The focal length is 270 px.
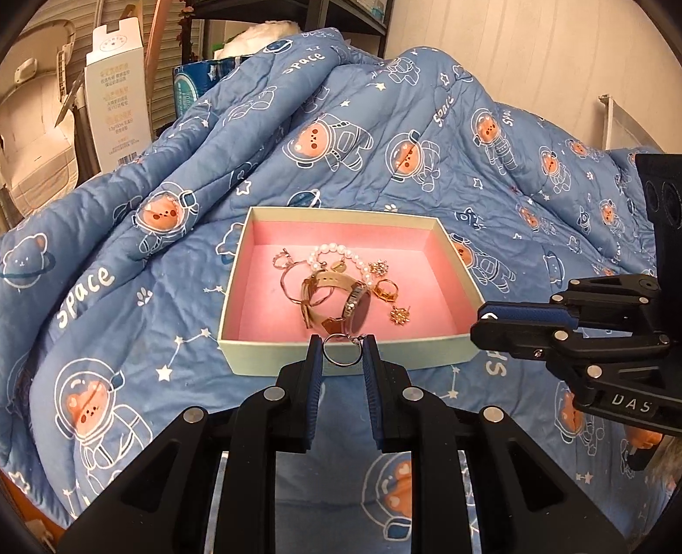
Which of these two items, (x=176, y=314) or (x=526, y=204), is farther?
(x=526, y=204)

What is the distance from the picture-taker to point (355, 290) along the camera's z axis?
202 millimetres

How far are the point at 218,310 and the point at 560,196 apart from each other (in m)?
0.644

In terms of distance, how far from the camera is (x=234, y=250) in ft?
0.850

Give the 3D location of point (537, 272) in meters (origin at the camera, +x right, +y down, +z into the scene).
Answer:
(0.287, -0.005, 0.313)

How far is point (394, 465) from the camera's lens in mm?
144

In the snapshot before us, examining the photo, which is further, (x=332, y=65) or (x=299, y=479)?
(x=332, y=65)

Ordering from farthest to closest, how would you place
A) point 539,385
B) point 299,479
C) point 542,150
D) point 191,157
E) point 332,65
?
1. point 542,150
2. point 332,65
3. point 191,157
4. point 539,385
5. point 299,479

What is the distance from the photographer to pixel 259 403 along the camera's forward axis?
73 millimetres

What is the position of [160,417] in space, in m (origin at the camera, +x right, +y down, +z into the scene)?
(-0.121, 0.095, 0.131)

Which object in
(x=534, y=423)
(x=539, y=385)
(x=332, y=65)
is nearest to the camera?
(x=534, y=423)

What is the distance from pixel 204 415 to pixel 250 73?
44.4cm

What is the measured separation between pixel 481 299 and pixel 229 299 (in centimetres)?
19.2

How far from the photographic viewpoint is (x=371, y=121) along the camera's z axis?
30.5cm

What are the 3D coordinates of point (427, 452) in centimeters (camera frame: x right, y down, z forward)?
(2.2, 4.5, 5.5)

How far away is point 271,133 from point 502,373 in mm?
367

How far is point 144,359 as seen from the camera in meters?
0.155

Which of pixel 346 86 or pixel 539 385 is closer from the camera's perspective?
pixel 539 385

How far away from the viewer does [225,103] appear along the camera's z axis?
0.313 metres

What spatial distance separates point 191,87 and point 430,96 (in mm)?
428

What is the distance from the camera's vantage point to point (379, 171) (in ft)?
1.149

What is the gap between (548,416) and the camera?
169 mm

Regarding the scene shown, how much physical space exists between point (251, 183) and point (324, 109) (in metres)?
0.155
